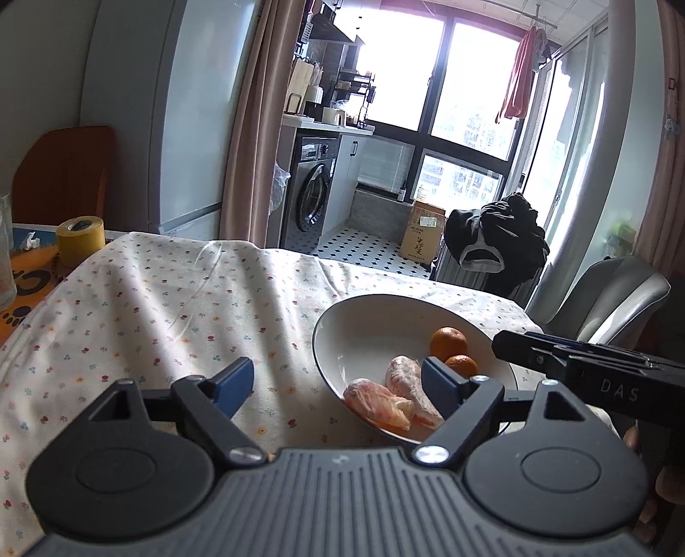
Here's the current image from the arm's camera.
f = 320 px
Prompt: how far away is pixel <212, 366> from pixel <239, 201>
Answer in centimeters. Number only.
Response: 101.9

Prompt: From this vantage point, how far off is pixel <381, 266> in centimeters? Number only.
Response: 231.3

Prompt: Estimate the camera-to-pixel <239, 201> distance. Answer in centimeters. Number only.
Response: 116.7

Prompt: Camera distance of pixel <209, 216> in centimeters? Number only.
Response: 108.6

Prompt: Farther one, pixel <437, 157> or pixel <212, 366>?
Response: pixel <437, 157>

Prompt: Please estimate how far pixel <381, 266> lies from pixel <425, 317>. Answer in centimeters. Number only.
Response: 196.6

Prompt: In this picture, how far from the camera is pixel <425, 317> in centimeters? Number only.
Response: 36.6

